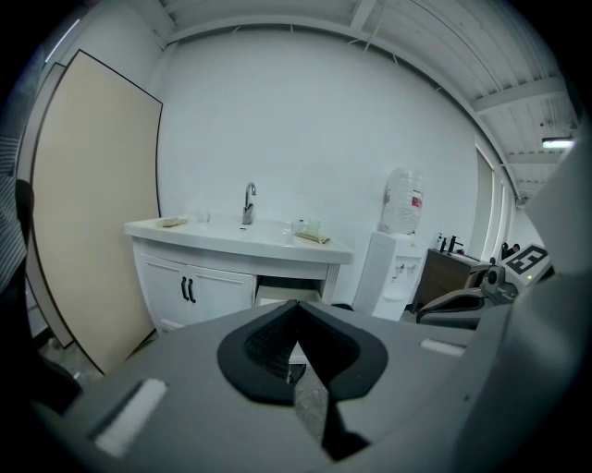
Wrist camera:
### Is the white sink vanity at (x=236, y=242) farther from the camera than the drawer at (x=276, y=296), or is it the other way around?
The drawer

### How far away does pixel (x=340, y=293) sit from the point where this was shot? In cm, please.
About 105.6 centimeters

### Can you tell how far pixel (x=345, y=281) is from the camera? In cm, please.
About 103.9 centimeters

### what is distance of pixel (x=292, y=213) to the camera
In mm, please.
About 916 millimeters

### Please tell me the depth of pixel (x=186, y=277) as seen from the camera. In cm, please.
About 48.6 centimeters

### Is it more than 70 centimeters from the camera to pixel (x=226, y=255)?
No

